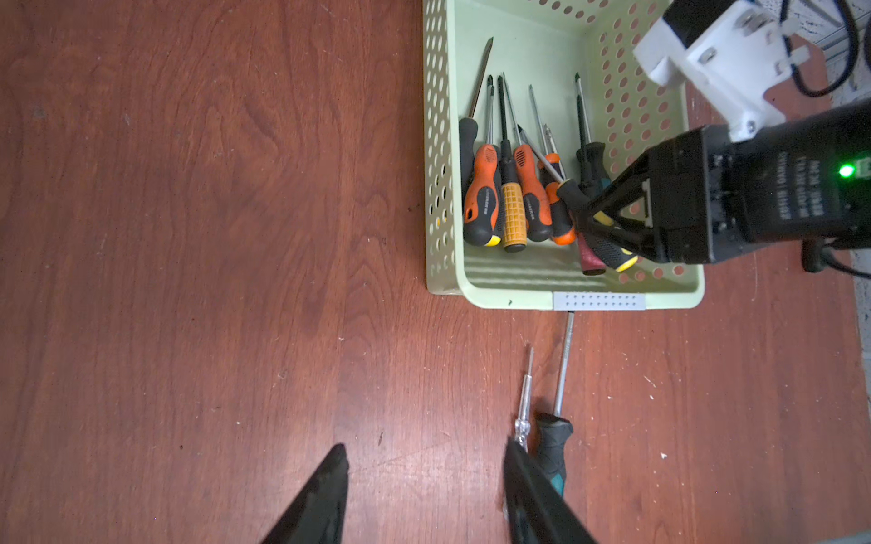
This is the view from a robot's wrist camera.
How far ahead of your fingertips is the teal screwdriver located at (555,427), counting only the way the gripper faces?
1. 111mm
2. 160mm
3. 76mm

1

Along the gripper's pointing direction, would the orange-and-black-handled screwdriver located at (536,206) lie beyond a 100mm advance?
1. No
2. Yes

2

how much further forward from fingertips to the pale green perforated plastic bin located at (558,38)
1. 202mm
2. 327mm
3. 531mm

2

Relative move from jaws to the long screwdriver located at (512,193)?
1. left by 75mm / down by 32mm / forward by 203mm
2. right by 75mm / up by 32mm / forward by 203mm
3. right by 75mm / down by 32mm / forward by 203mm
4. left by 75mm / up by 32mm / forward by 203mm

2

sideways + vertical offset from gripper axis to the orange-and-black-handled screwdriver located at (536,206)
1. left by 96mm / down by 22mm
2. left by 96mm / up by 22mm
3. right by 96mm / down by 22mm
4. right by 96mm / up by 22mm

4

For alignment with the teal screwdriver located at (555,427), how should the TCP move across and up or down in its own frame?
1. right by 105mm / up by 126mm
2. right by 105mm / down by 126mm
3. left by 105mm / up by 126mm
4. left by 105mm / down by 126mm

2

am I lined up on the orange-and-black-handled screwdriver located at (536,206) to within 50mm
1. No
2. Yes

1

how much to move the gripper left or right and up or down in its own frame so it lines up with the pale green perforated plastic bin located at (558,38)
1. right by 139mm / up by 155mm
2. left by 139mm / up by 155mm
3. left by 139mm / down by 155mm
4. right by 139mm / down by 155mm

1

